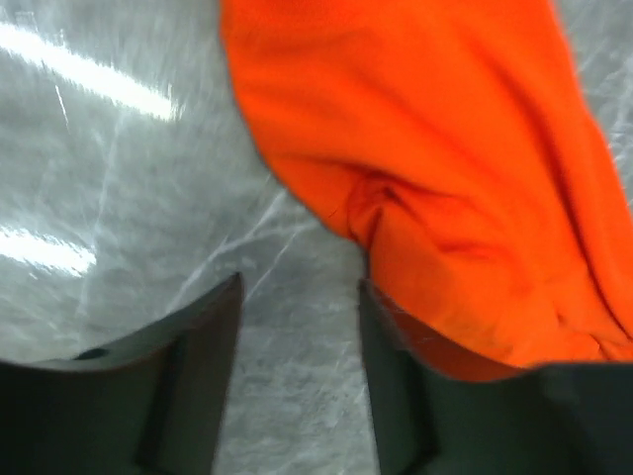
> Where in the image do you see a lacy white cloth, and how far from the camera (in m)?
I'd need a view that shows the lacy white cloth, and this one doesn't.
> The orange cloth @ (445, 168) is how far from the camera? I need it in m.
0.21 m
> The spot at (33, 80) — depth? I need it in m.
0.16 m
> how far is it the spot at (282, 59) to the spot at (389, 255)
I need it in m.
0.11 m
